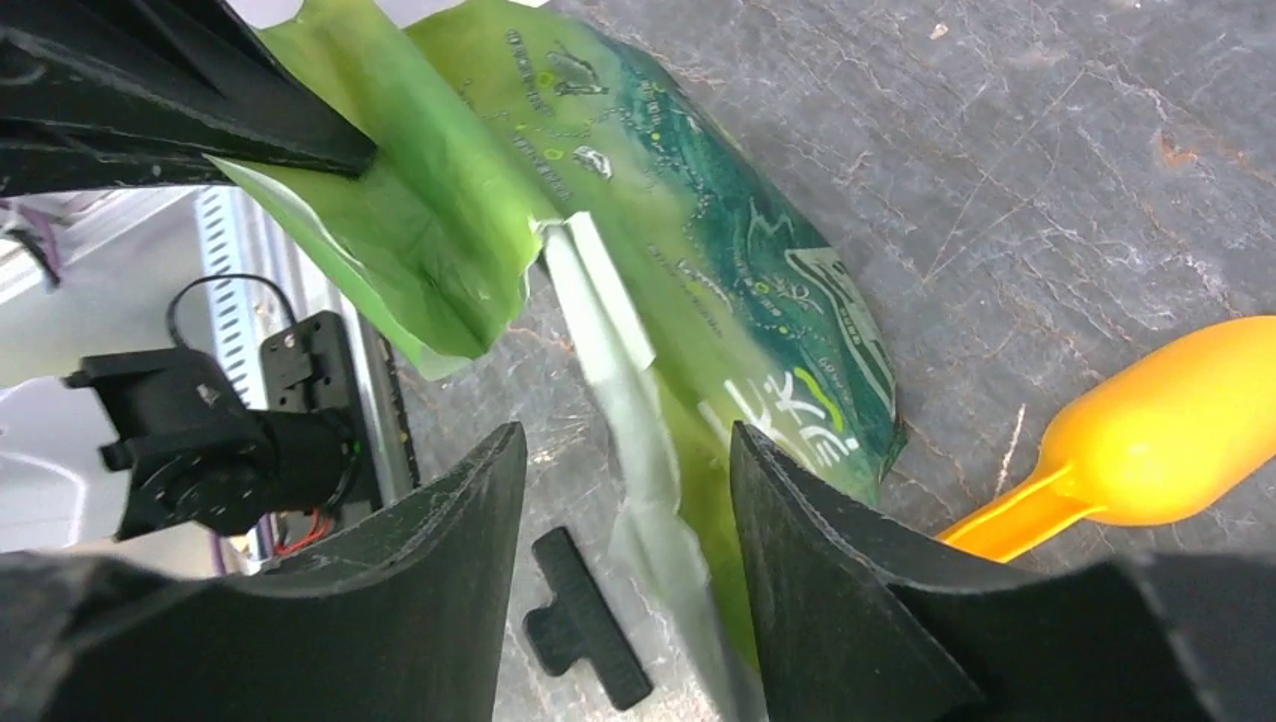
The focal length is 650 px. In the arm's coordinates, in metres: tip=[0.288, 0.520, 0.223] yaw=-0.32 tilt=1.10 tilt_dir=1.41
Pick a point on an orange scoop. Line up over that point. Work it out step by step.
Orange scoop: pixel (1162, 436)
Going straight down, the gripper lands at: (626, 439)
Error right in the image ≈ 0.169 m
Error up in the image ≈ 0.006 m
Image right, in the arm's axes = (cos(yaw), sin(yaw)) = (cos(-0.32), sin(-0.32)) = (0.949, -0.315)
Image up, in the arm's axes = (-sin(yaw), cos(yaw)) = (0.315, 0.949)
Move = error right × image right + error up × image up = 0.169 × (0.949, -0.315) + 0.006 × (0.315, 0.949) = (0.162, -0.048) m
Goal = tip + move = (0.288, 0.520) + (0.162, -0.048) = (0.450, 0.472) m
Distance to move = √(0.162² + (-0.048)²) = 0.169 m
Already lined up (within 0.02 m)? 0.169 ≥ 0.02, so no
